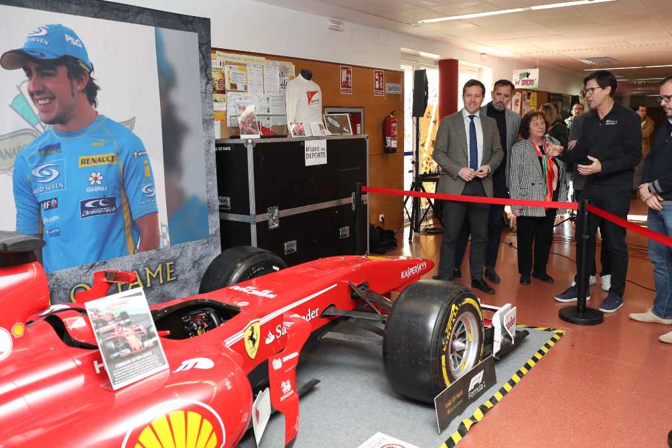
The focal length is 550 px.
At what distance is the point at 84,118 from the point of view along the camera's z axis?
3645 millimetres

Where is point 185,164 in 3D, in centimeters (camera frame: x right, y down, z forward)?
(-118, -46, 431)

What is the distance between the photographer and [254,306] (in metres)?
2.55

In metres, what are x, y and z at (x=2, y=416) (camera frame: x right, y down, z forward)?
(-0.96, 0.55, 1.57)

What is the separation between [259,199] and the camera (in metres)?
4.59

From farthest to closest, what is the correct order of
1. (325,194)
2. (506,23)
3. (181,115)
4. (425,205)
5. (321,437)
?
(425,205), (506,23), (325,194), (181,115), (321,437)

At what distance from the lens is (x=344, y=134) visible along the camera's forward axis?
219 inches

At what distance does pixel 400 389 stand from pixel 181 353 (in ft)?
3.69

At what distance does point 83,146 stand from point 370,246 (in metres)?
3.72

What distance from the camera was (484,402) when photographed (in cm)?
278

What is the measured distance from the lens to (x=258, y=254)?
3.39m

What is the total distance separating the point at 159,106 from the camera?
4.10 m

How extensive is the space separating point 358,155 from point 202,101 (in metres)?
1.84

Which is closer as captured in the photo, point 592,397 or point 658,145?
point 592,397

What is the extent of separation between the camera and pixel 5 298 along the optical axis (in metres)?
1.73

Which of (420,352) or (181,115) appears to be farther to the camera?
(181,115)

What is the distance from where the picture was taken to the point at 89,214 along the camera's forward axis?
370 cm

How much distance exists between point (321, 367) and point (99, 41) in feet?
8.43

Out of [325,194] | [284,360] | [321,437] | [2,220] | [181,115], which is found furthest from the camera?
[325,194]

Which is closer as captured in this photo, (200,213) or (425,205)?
(200,213)

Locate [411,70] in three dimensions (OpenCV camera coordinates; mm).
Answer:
(1272, -2573, 9289)

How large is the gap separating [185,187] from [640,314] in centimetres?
354

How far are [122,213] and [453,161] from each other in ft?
8.82
